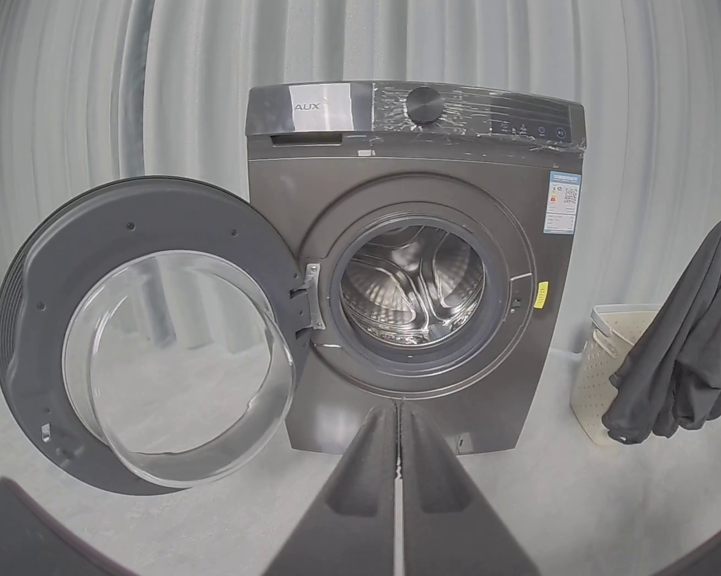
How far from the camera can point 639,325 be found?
678 mm

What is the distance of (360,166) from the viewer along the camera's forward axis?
43.3cm

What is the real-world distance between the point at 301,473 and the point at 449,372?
46.3 centimetres

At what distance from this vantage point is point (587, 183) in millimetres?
782

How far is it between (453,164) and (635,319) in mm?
837

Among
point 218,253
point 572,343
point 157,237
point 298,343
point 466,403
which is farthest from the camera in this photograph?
point 572,343

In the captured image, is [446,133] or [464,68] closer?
[446,133]

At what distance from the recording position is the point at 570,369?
0.939m

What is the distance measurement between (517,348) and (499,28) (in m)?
0.954

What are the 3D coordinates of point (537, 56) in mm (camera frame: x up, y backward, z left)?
(756, -644, -571)

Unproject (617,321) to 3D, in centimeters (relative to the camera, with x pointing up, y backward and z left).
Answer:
(-12.8, -69.0, -79.3)

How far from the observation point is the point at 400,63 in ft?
2.464

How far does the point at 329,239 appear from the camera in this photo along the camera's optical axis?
0.500 meters

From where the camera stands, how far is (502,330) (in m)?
0.531

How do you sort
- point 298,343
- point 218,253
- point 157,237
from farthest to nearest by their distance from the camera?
point 298,343
point 218,253
point 157,237

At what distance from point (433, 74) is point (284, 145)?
647 mm

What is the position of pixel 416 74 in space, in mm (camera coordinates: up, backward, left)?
(700, -772, -173)

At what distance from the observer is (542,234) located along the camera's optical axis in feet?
1.454

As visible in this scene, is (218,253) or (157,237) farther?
(218,253)

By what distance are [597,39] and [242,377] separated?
4.550 ft

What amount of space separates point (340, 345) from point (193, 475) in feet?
1.135

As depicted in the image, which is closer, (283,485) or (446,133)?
(446,133)

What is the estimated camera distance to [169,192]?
289mm
